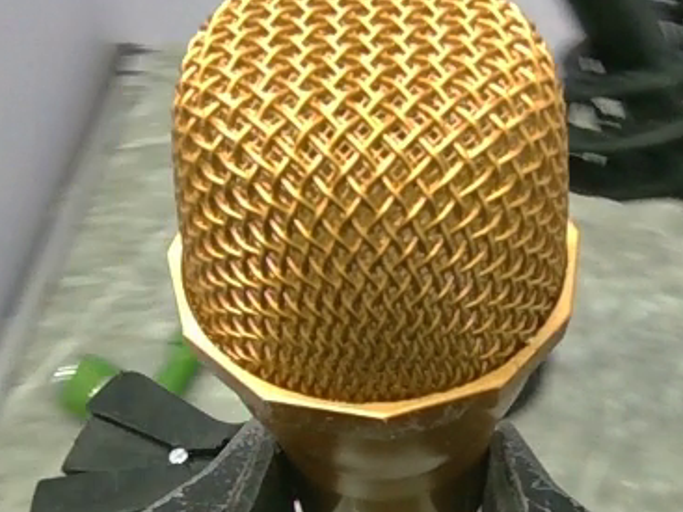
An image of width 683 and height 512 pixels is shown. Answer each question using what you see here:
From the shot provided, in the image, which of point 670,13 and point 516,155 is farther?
point 670,13

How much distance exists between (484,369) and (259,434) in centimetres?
4.4

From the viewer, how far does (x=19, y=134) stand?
24.77 inches

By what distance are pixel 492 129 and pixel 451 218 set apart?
0.01 metres

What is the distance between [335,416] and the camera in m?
0.10

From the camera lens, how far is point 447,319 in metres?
0.09

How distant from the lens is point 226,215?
88mm

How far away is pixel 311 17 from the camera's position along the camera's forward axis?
3.50 inches

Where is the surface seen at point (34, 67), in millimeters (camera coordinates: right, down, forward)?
(-228, -139, 648)

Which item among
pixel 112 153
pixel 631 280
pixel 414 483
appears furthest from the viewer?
pixel 112 153

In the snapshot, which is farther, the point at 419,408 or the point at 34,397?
the point at 34,397

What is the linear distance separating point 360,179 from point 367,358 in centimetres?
2.1

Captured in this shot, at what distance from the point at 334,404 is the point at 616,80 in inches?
9.88

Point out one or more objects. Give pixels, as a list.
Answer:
- black clip (121, 464)
- gold mesh-headed microphone (373, 185)

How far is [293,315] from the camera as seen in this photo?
9.0 centimetres

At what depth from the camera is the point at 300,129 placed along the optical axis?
8.2cm

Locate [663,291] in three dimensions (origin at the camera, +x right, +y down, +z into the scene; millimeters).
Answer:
(239, 25, 573)

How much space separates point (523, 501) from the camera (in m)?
0.10
